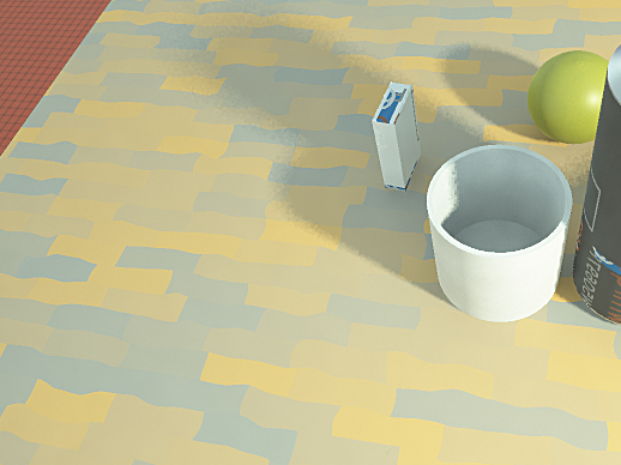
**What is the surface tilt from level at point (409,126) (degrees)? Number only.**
90

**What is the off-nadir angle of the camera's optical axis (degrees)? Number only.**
37

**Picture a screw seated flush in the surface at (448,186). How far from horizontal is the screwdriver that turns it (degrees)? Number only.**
1

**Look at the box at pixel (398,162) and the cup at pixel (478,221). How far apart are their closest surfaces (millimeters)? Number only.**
38

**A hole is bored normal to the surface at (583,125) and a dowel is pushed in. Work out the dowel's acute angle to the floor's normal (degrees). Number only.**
82

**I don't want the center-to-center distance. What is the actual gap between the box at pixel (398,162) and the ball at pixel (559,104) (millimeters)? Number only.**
61

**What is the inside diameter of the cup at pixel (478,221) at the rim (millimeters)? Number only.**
56

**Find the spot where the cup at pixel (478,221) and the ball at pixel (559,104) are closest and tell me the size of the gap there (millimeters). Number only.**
46

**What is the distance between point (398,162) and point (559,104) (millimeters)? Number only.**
87

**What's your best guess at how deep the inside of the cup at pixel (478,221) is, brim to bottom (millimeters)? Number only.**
54

